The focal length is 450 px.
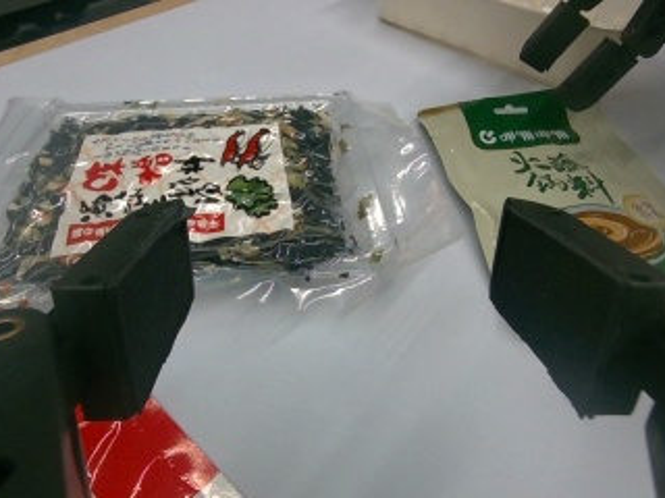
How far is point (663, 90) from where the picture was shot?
0.366 metres

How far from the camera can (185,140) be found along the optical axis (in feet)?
0.894

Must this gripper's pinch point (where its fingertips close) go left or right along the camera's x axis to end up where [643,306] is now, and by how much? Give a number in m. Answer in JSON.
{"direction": "right", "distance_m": 0.049}

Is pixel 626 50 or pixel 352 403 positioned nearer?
pixel 352 403

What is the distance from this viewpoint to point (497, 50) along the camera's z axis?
0.369 m

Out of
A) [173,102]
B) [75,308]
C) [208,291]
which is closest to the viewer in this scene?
[75,308]

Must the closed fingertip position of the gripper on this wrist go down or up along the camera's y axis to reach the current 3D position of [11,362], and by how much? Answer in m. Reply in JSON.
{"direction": "down", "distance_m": 0.021}

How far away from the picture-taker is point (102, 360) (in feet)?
0.238

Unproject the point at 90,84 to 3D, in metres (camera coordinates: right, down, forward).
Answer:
(-0.186, -0.127, 0.338)

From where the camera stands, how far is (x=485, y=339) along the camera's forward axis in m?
0.209

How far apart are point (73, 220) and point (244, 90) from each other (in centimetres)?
17.0

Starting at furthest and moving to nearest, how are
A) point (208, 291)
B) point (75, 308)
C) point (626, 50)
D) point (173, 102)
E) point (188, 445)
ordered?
point (173, 102) → point (626, 50) → point (208, 291) → point (188, 445) → point (75, 308)

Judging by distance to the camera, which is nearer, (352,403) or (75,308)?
(75,308)

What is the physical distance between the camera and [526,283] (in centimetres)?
9.5

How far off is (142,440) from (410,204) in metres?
0.163

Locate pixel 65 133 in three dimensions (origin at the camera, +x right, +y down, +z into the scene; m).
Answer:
(-0.167, -0.072, 0.274)

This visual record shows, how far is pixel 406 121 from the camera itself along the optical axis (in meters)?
0.322

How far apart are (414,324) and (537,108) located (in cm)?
20.1

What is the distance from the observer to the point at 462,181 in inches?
10.98

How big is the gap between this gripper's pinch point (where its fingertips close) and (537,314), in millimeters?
47

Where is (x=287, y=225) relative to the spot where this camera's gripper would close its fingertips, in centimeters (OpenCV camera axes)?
(-2.3, -0.7, 11.8)

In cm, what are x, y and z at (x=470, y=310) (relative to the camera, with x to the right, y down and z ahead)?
(6.6, 2.9, 21.9)

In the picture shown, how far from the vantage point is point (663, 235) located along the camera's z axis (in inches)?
9.76

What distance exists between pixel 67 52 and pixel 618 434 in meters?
0.455

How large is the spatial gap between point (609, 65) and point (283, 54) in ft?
0.791

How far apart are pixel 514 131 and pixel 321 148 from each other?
0.133 metres
